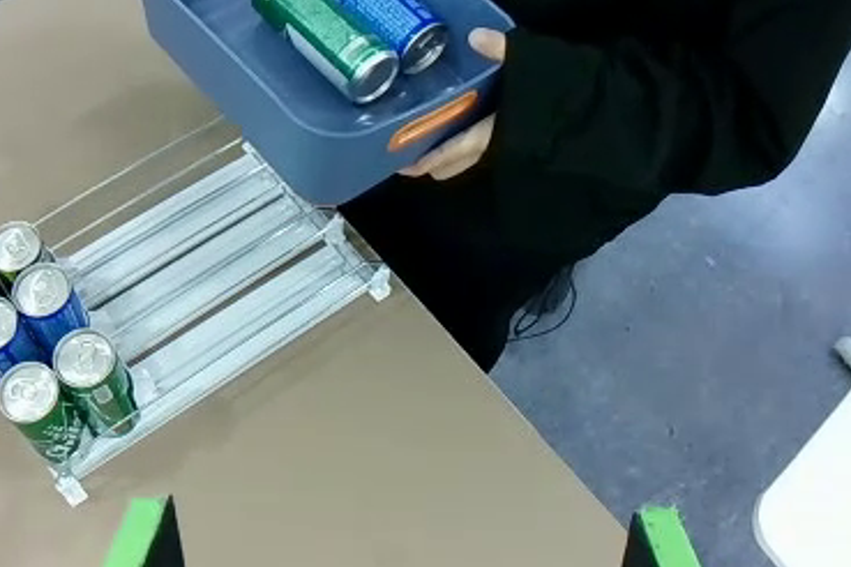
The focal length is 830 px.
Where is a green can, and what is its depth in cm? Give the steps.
Location: (356, 63)
Opposite edges: (304, 54), (342, 14)
Apparent span = sqrt((342 - 304)^2 + (54 - 14)^2) = 55 px
Physical span: about 4.3 cm
Depth = focal length * physical span / apparent span = 830 * 4.3 / 55 = 64.9 cm
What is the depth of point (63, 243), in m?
0.840
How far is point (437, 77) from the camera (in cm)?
66.1
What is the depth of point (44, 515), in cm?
70.6
